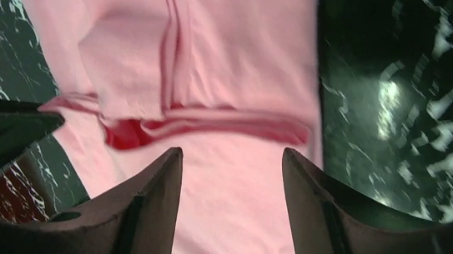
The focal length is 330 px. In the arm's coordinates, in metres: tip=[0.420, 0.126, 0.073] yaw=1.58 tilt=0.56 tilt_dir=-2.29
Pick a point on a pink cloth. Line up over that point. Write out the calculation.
Pink cloth: at (173, 15)
Spot straight below the gripper: (269, 106)
Offset right in the picture ≈ -0.058 m
Offset up in the picture ≈ 0.049 m
Picture right, in the arm's axes = (cos(yaw), sin(yaw)) = (cos(1.58), sin(1.58)) = (-0.009, 1.000)
Picture up, in the arm's axes = (-sin(yaw), cos(yaw)) = (-1.000, -0.009)
Move = offset right * picture right + offset up * picture up = -0.058 * (-0.009, 1.000) + 0.049 * (-1.000, -0.009) = (-0.048, -0.058) m
Target = tip + move = (0.420, 0.126) + (-0.048, -0.058) = (0.372, 0.068) m
Length of the move = sqrt((-0.048)^2 + (-0.058)^2) = 0.075 m
Already lined up (within 0.02 m)? 0.075 >= 0.02, so no
